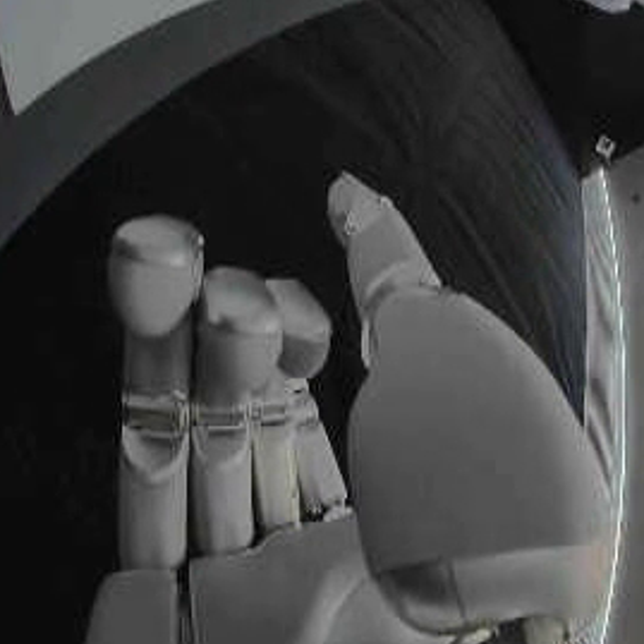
Operator: Distance of the point at (x=266, y=130) from the lens (centimeters)? Return JSON.
Robot: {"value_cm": 69.9}
Operator: Let me check the distance from the point at (x=520, y=132) to the point at (x=384, y=51). Measure in centimeters. Return JSON.
Robot: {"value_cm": 107.7}
Operator: i need the depth for the point at (x=264, y=17)
Measure in centimeters. Return JSON.
Robot: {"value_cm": 31.9}
Operator: How far from the camera would you say the point at (x=278, y=101) is (centimeters)? Return JSON.
Robot: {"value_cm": 73.0}
Operator: How far away from the viewer does the point at (x=384, y=51) sit (centimeters)? Return JSON.
Robot: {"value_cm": 100.6}
Operator: What's the depth to the point at (x=520, y=132) (centimeters)? Return JSON.
Robot: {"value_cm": 153.9}
